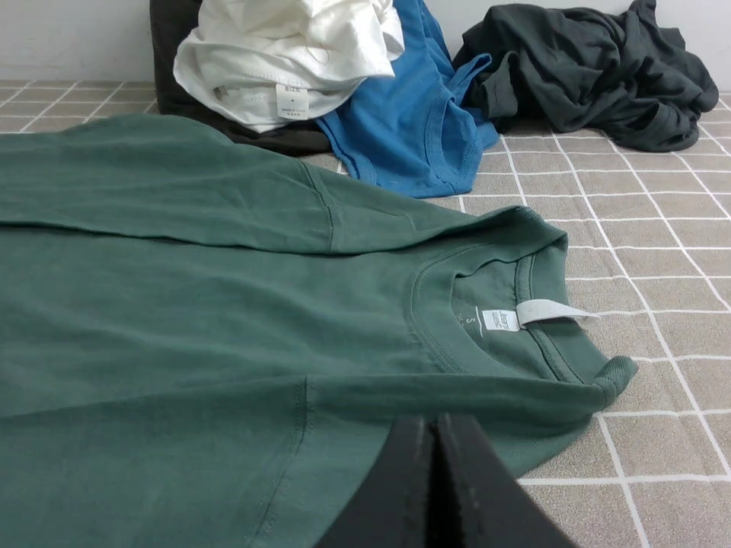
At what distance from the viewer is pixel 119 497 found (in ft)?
0.92

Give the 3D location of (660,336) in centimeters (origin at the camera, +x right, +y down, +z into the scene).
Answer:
(15.6, 3.3, 35.7)

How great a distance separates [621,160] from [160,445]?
41.6 cm

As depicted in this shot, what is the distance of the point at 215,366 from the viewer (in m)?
0.34

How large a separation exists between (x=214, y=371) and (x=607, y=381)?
189 millimetres

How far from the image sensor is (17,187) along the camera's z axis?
1.484 feet

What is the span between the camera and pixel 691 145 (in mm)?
561

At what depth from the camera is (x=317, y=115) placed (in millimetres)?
558

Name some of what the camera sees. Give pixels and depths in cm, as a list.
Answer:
- neck label [550,311]: 37.5 cm

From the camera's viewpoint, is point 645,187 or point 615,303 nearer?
point 615,303

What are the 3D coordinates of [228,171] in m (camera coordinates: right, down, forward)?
(-0.096, -0.072, 0.499)

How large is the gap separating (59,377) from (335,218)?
0.20 m

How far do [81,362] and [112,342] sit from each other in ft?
0.06

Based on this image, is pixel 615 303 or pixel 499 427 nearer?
pixel 499 427

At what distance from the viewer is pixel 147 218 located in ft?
1.48

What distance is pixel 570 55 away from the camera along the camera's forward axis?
551mm

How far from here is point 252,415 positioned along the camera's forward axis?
12.43 inches

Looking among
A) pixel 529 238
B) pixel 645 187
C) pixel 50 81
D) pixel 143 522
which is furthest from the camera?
pixel 50 81
